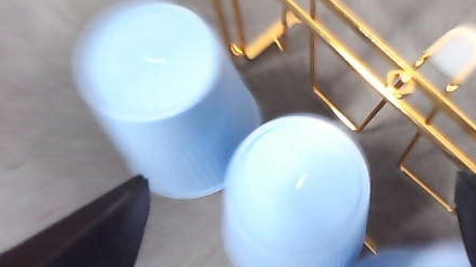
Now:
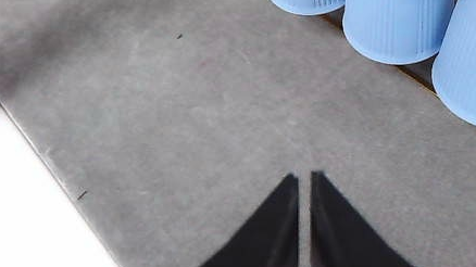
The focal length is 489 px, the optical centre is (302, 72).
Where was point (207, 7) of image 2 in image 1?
[55, 119]
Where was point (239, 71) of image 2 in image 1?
hidden
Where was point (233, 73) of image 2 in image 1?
hidden
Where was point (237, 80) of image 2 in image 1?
hidden
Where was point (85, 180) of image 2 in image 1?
out of view
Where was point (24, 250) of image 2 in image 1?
out of view
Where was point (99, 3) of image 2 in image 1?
out of view
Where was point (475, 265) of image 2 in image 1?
out of view
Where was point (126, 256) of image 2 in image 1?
out of view
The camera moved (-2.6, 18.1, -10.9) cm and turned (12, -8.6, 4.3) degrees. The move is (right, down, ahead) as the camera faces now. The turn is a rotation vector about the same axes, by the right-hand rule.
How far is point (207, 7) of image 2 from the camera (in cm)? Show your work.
Same point in image 1: (55, 119)
Lens distortion: small
Corrected for the turn = (55, 119) rotated by (-12, 8.6, -4.3) degrees = (140, 236)
Shift in y = 236 - 7 = 229 px
Pixels from centre = 236 - 72 = 164 px
Depth = (focal length × move down - pixels from centre × move ahead) / shift = (489 × 18.1 - 164 × (-10.9)) / 229 = (8850.9 - (-1787.6)) / 229 = 10638.5 / 229 = 46.5 cm
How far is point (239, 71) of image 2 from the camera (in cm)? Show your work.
Same point in image 1: hidden, so can't triangulate
Estimated depth ≈ 41.8 cm
